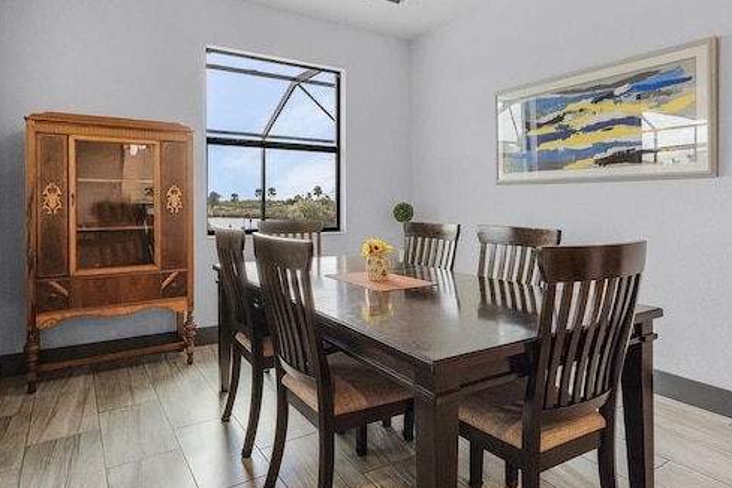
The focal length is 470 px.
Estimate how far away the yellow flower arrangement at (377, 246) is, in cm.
225.0
